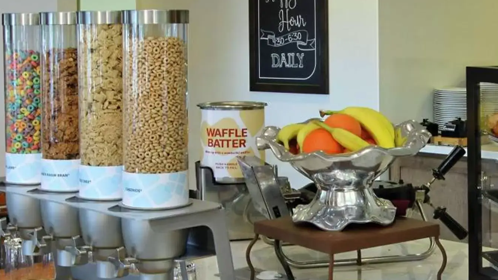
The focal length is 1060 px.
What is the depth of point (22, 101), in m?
2.127
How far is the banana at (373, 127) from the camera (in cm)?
243.6
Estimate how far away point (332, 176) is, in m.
2.266
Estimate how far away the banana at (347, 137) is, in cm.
233.8
